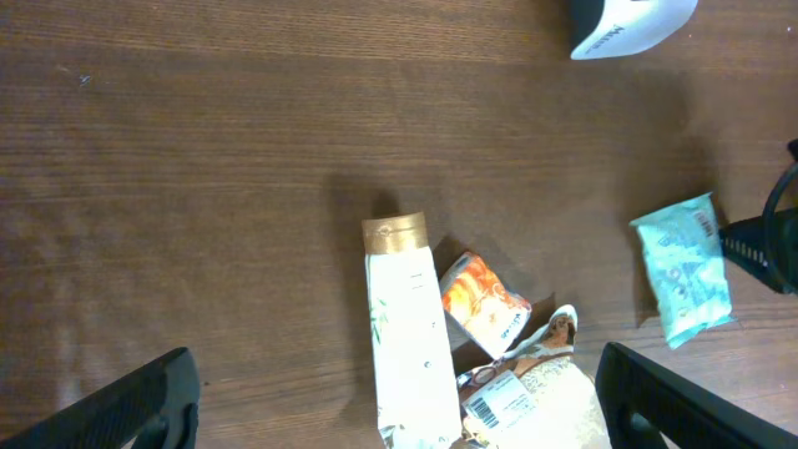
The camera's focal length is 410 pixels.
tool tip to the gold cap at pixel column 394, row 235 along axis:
18.4 cm.
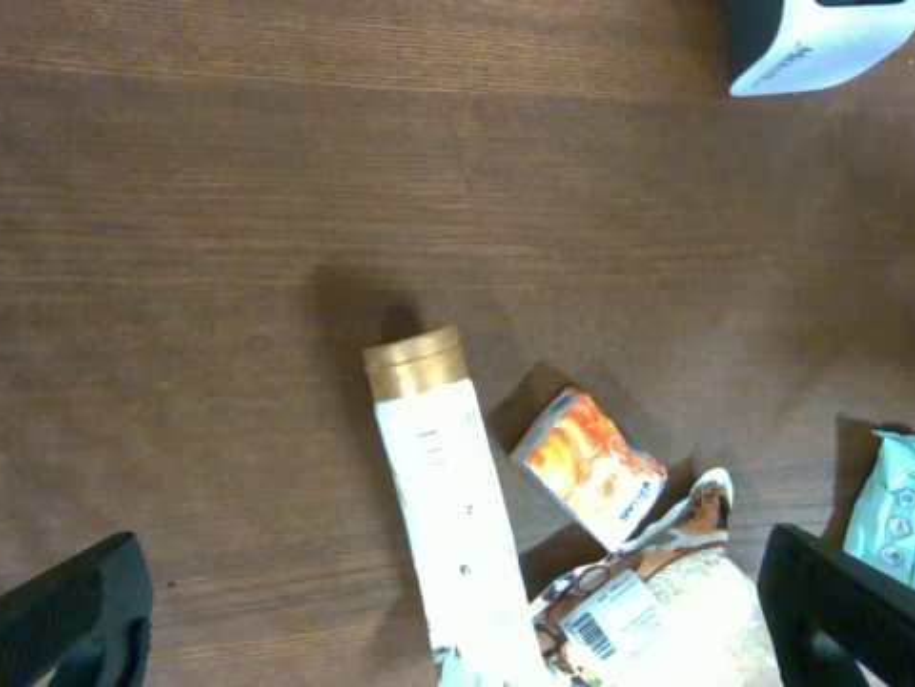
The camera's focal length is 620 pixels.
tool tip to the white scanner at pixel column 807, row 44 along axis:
28.3 cm.
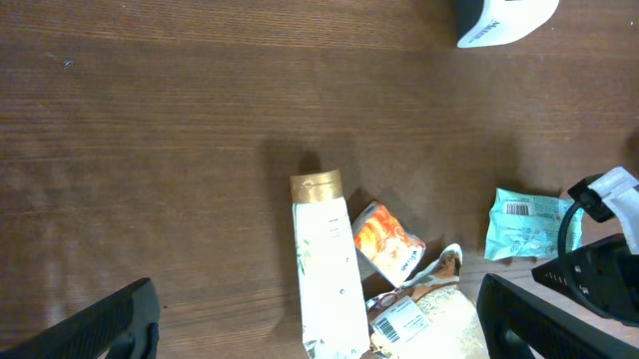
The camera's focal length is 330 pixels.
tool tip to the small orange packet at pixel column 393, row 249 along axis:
19.0 cm.
